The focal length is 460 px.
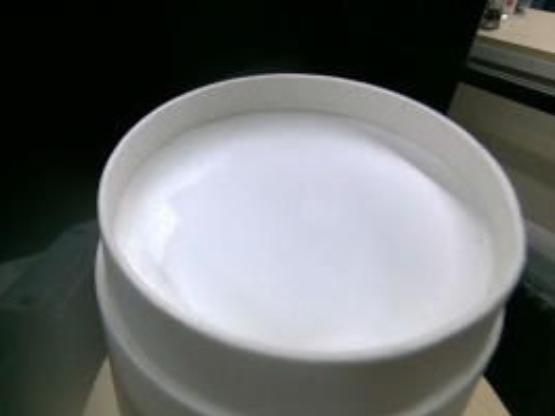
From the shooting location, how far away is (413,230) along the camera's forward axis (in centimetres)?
8.1

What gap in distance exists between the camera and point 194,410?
6.1 centimetres

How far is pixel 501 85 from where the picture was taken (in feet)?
3.51

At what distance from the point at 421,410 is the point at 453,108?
5.543ft

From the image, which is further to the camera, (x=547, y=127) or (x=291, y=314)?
(x=547, y=127)

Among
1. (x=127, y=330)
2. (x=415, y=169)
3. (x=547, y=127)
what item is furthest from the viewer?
(x=547, y=127)

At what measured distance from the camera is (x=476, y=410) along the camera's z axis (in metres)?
0.47

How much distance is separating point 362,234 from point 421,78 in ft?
4.02

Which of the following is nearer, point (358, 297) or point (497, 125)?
point (358, 297)

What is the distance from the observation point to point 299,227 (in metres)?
0.08

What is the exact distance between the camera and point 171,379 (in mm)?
62

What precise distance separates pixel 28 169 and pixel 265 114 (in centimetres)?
118.3

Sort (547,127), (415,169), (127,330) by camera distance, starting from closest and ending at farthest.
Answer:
1. (127,330)
2. (415,169)
3. (547,127)

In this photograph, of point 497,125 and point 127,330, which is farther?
point 497,125

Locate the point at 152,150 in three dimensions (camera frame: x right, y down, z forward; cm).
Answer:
(-2.4, -1.1, 8.6)

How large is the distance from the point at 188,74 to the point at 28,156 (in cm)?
46.1

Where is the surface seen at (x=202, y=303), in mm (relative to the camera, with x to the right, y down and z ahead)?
(-12, 15, 69)

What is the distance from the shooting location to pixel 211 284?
71 mm

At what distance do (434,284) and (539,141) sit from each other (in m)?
1.54

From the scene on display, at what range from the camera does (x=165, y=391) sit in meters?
0.06

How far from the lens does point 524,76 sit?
4.425 ft

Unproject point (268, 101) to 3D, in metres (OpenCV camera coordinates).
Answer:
(-0.002, -0.023, 0.101)
